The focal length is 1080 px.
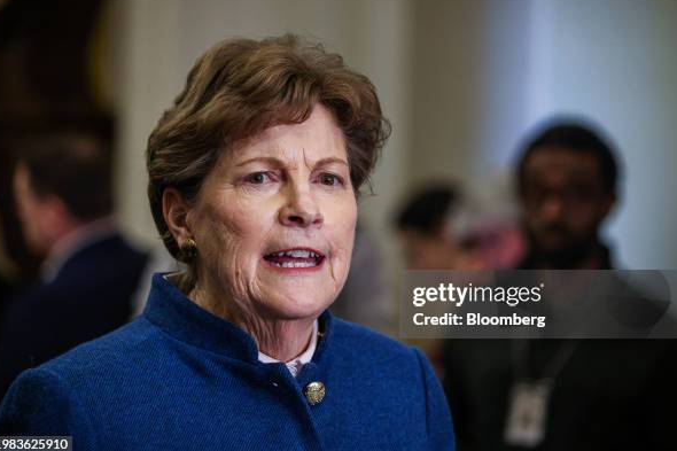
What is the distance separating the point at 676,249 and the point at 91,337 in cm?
145

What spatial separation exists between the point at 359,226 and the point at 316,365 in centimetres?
249

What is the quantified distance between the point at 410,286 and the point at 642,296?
47 centimetres

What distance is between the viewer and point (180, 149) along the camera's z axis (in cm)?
177

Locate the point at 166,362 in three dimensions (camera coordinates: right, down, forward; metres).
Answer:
(-0.28, 0.22, 1.76)

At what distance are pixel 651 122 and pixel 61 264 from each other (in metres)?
2.43

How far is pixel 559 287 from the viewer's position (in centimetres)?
214

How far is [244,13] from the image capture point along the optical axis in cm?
380

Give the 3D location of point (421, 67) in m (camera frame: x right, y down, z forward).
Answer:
(0.46, -0.88, 6.02)

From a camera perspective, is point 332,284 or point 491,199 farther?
point 491,199

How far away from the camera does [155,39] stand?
424cm

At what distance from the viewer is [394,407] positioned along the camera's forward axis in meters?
1.92

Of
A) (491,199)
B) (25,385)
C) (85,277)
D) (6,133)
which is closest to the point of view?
(25,385)

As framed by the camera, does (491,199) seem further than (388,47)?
No

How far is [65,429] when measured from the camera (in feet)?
5.37

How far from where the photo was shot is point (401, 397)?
1.95m

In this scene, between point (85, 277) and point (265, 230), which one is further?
point (85, 277)

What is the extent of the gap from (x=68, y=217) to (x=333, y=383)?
5.59 ft

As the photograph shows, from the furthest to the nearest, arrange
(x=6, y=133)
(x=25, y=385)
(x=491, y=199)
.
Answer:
1. (x=6, y=133)
2. (x=491, y=199)
3. (x=25, y=385)

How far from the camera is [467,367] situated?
275 cm

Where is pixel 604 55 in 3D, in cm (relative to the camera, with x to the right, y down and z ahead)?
(117, -75, 478)

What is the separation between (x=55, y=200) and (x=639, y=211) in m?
1.75

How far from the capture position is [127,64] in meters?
5.41
